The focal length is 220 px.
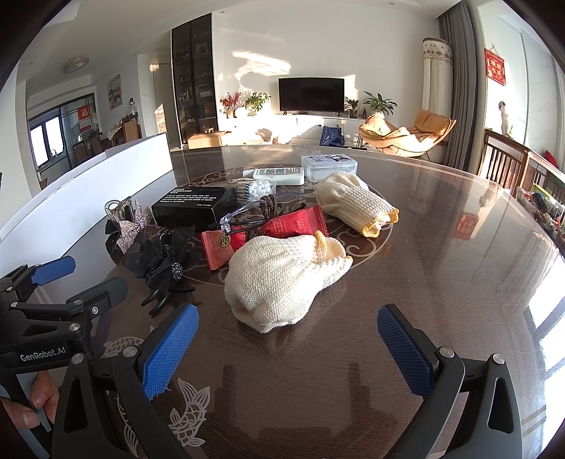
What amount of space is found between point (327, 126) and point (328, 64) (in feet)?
3.237

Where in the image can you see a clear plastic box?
(330, 166)

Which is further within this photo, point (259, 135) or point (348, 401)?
point (259, 135)

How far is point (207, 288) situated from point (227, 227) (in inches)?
2.39

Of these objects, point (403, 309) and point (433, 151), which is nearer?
point (403, 309)

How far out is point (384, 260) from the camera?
0.649ft

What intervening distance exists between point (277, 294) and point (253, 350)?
0.043 meters

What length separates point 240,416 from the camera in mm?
96

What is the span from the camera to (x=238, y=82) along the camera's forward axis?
2.550 m

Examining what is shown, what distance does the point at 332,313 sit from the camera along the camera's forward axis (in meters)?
0.155

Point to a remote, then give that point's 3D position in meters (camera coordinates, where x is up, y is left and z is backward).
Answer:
(279,175), at (0.117, 0.012, -0.358)

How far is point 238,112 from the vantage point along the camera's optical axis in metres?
2.706

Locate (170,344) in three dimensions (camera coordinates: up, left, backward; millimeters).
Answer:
(-43, 49, -76)

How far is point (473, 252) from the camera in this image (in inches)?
7.90

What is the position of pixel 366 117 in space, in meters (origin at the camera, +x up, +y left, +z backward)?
(1.694, -1.065, -2.425)

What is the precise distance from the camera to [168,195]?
26.7 cm

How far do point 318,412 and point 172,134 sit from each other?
4539 mm

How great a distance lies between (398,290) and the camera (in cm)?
16.8

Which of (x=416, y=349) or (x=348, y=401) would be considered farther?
(x=348, y=401)
